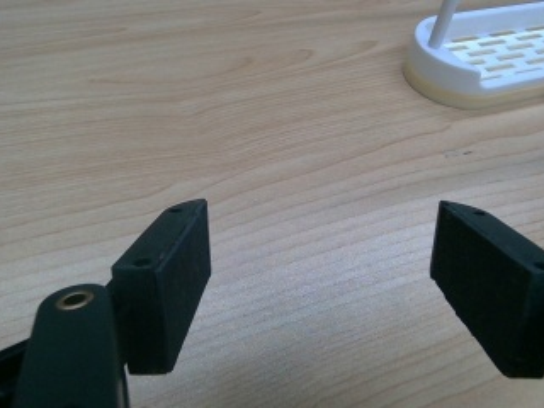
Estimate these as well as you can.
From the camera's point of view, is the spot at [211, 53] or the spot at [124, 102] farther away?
Of the spot at [124, 102] and the spot at [211, 53], the one farther from the camera is the spot at [211, 53].
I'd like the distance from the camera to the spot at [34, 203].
The distance between the lens and the spot at [34, 203] is 0.169 metres.
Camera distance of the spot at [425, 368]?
Seen from the camera, the spot at [425, 368] lies at a depth of 0.128 metres.
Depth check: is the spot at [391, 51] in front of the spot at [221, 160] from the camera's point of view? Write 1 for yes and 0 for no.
0
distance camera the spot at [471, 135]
The depth of the spot at [471, 135] is 0.202 metres.
